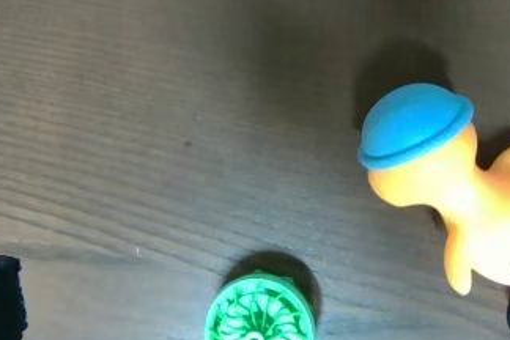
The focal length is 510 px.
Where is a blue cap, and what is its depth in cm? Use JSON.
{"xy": [421, 114], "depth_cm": 21.3}
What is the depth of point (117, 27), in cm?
29.1
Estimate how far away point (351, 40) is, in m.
0.272
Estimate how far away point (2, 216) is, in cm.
28.4
